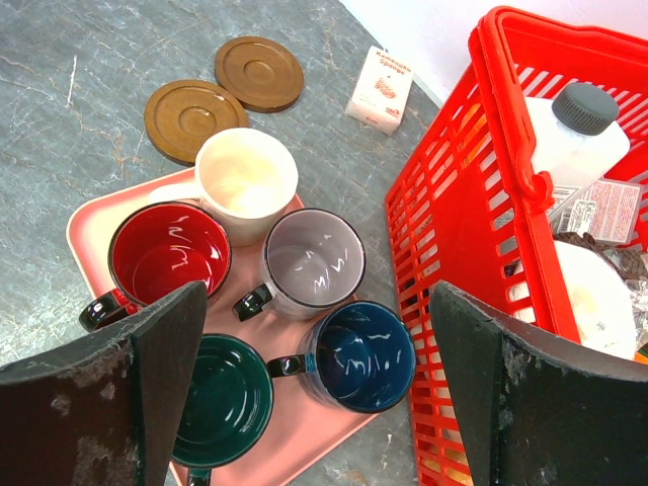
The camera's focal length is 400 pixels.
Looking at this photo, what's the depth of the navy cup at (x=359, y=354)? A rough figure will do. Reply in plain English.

The z-distance from the camera to the navy cup at (x=359, y=354) is 40 centimeters.

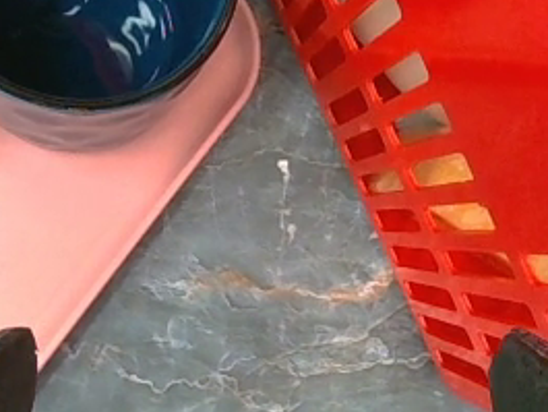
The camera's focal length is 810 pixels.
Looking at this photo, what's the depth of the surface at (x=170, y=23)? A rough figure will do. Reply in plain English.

The z-distance from the camera to the surface at (x=170, y=23) is 29 centimeters.

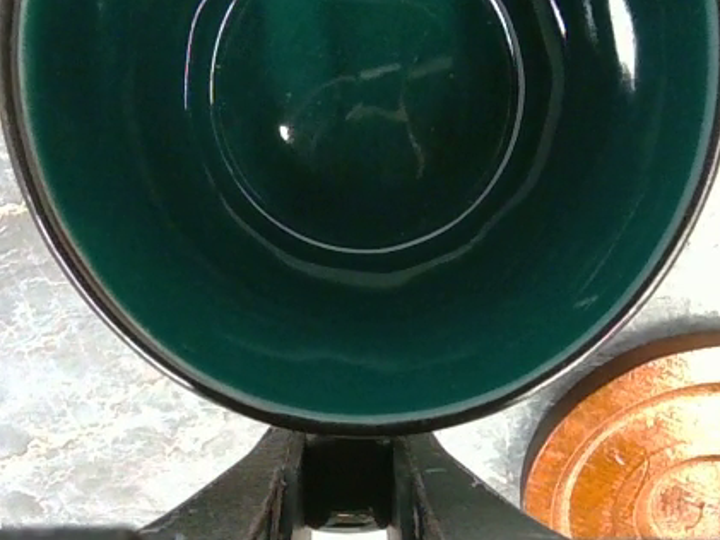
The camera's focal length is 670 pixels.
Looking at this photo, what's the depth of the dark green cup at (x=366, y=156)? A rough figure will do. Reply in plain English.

The z-distance from the camera to the dark green cup at (x=366, y=156) is 16 centimeters.

